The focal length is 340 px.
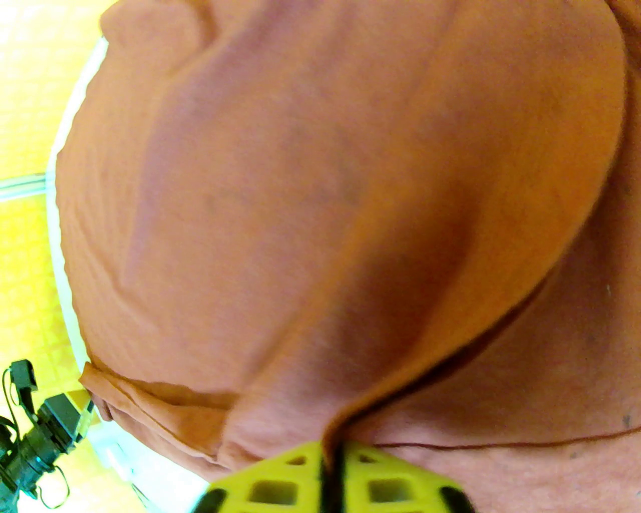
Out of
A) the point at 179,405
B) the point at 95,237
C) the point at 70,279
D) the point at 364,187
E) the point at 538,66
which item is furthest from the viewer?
the point at 70,279

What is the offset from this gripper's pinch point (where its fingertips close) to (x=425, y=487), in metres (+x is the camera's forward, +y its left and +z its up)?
(-0.029, -0.021, 0.001)

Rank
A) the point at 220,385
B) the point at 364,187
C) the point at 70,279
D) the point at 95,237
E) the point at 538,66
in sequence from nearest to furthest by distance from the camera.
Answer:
the point at 538,66, the point at 364,187, the point at 220,385, the point at 95,237, the point at 70,279

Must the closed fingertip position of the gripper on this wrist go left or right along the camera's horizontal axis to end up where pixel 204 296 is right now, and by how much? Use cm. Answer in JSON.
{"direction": "left", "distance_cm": 5.9}

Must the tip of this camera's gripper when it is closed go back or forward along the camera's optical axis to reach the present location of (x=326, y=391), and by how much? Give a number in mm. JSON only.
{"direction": "forward", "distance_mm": 22}

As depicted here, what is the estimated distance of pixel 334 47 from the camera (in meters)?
0.094

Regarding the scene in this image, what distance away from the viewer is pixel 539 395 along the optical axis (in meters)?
0.077

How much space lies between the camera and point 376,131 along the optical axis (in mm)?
93

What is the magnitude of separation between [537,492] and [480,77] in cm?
13.3

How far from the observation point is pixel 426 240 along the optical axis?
0.293ft

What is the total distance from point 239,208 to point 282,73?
57 millimetres

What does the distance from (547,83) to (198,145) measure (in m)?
0.141

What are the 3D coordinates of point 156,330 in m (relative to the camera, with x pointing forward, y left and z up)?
(0.193, 0.105, -0.036)

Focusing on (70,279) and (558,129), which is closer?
(558,129)

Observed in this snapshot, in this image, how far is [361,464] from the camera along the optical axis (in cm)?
7.2

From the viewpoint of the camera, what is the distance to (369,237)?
0.316 feet

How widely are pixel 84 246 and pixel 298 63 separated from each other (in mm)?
295

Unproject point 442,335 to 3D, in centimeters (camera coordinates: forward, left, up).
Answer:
(8.9, -3.4, -1.7)

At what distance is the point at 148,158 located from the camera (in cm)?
16.4

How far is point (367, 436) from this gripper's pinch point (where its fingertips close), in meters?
0.018

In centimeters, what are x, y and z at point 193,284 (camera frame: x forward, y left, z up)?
(15.9, 6.3, -0.5)

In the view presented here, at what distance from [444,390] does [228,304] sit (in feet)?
0.318

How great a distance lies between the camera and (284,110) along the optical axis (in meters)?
0.111

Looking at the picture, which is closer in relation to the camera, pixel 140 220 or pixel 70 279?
pixel 140 220

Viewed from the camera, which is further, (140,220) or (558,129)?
(140,220)

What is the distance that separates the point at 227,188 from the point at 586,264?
0.434 feet

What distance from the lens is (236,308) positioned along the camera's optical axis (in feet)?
0.466
